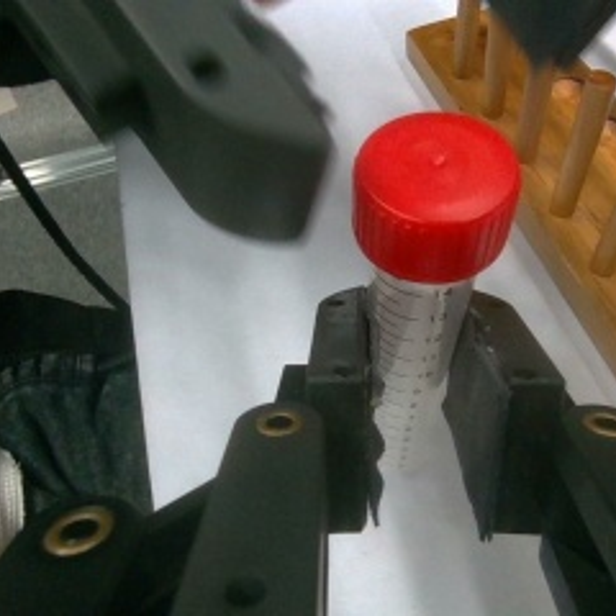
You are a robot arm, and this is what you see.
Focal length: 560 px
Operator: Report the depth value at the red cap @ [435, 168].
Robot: The camera is 5.6 cm from the red cap @ [435, 168].
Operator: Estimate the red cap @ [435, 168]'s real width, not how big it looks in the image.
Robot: Around 1.6 cm across.
